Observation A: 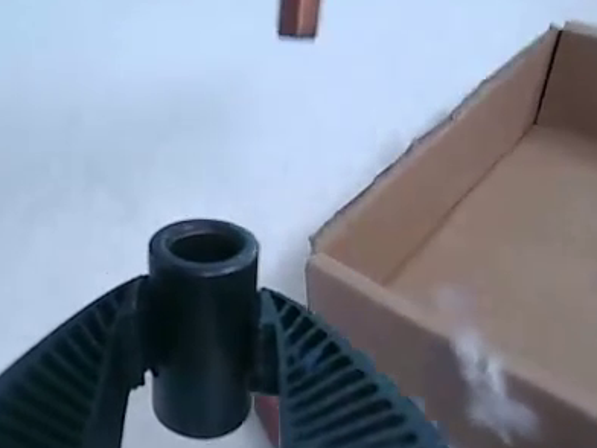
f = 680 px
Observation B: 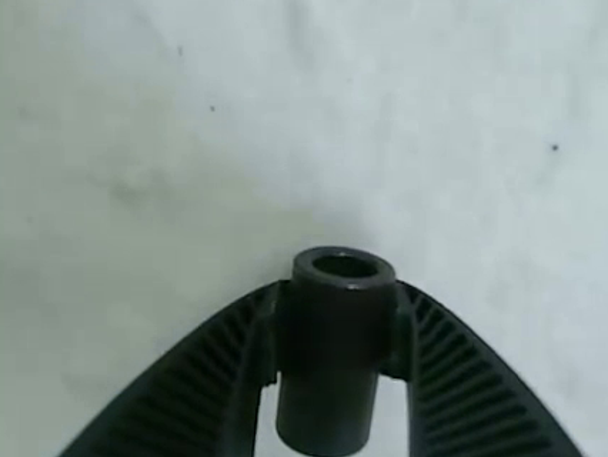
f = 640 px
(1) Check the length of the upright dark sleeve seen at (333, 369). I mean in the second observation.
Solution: approximately 1.5 inches
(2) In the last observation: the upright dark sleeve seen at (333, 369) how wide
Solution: approximately 0.9 inches
